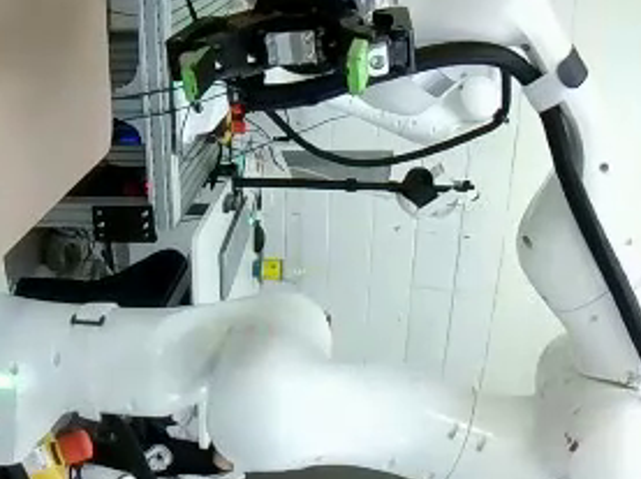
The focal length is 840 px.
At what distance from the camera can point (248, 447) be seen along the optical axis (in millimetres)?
730

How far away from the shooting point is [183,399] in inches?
30.70

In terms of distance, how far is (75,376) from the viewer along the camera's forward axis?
76.1 centimetres

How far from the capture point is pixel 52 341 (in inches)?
30.05

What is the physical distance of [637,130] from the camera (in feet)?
10.31

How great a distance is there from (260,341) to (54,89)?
0.974ft

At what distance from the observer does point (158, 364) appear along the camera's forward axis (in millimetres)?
770

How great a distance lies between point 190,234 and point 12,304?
0.94m

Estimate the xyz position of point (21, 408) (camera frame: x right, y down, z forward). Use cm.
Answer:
(-29.1, 16.3, 77.0)

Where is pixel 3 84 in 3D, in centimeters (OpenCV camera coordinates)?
(-24.4, -12.6, 61.7)

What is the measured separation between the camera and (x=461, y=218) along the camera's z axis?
10.995 feet

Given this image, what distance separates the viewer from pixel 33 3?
2.179ft

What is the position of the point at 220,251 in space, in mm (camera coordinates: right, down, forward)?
(-235, 26, 1983)

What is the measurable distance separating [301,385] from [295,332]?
63 mm

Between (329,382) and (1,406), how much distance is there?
0.32 meters

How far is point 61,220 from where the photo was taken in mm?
1872
